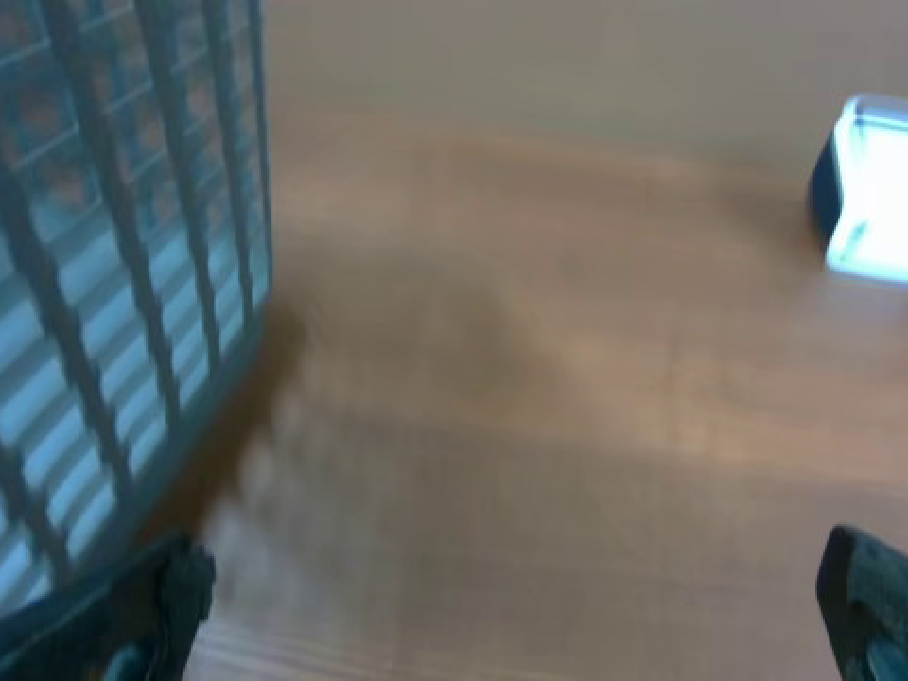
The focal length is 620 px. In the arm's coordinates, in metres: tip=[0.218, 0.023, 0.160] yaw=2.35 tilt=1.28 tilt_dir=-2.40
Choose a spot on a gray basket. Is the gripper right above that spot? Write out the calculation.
Gray basket: at (89, 261)
Where the gripper would land: below the image
Offset right in the image ≈ -0.125 m
Offset up in the image ≈ 0.104 m
Image right, in the arm's axes = (cos(yaw), sin(yaw)) = (cos(2.35), sin(2.35)) = (-0.703, 0.711)
Image up, in the arm's axes = (-sin(yaw), cos(yaw)) = (-0.711, -0.703)
Move = offset right × image right + offset up × image up = -0.125 × (-0.703, 0.711) + 0.104 × (-0.711, -0.703) = (0.014, -0.162) m
Goal = tip + move = (0.218, 0.023) + (0.014, -0.162) = (0.232, -0.139) m
Distance to move = √(0.014² + (-0.162)²) = 0.163 m
Lined up (within 0.02 m)? 0.163 ≥ 0.02, so no
